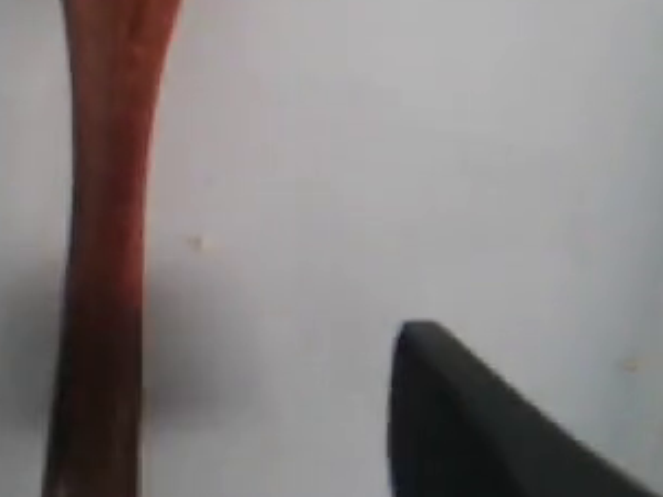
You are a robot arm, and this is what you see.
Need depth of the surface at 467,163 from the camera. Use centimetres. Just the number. 13.4
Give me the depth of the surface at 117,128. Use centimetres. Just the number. 11.2
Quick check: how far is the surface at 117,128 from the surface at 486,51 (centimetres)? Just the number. 4.6
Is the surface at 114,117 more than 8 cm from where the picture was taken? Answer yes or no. yes
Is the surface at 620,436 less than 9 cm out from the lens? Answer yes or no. no
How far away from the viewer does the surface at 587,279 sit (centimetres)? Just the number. 14.0
